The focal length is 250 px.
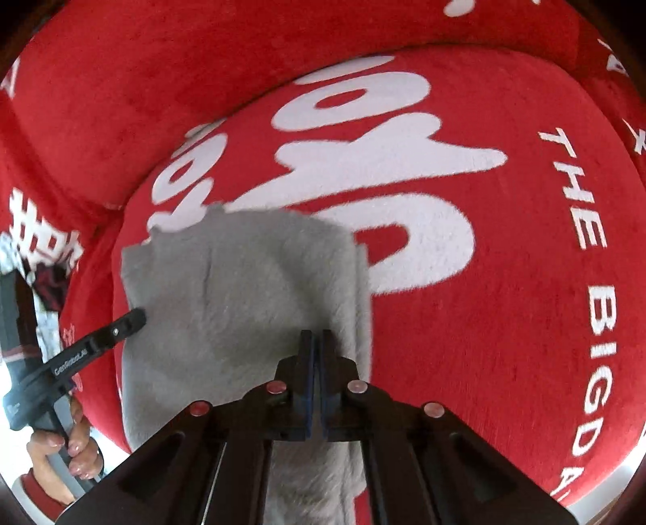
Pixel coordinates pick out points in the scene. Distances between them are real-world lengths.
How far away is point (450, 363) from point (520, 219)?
10.0cm

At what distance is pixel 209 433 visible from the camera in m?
0.060

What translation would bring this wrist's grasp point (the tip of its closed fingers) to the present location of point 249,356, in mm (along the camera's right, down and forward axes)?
(-41, 11, 4)

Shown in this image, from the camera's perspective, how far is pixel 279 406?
0.076 m

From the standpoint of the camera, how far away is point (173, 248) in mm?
180

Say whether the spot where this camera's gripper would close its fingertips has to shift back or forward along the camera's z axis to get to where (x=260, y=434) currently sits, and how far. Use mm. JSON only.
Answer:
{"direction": "back", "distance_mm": 72}

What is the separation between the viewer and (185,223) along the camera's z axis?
22.5 cm

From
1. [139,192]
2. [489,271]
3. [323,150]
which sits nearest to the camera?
[489,271]

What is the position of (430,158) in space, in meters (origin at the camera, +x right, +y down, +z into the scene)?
(0.076, -0.078, 0.143)

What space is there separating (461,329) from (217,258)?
156mm

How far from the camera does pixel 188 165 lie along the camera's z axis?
25.2 centimetres

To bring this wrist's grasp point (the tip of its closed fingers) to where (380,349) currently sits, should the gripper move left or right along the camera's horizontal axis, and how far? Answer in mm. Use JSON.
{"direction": "right", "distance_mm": 34}

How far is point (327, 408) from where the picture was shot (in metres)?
0.073

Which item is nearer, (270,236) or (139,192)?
(270,236)

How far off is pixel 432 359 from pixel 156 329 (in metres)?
0.201

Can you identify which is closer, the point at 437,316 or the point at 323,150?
the point at 437,316

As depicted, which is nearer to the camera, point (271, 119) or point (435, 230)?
point (435, 230)

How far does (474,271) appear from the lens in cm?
12.2

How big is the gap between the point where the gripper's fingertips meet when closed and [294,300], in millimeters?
26

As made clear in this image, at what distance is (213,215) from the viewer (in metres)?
0.175

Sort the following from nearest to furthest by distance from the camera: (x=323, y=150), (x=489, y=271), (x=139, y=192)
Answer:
(x=489, y=271), (x=323, y=150), (x=139, y=192)

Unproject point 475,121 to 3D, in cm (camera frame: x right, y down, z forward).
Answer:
(12.0, -11.6, 13.4)

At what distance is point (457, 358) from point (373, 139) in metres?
0.158

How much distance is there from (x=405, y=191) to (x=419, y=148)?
0.038 m

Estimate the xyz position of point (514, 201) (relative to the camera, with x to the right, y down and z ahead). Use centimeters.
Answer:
(12.5, -4.6, 11.7)

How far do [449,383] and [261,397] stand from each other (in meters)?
0.105

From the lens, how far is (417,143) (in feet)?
0.487
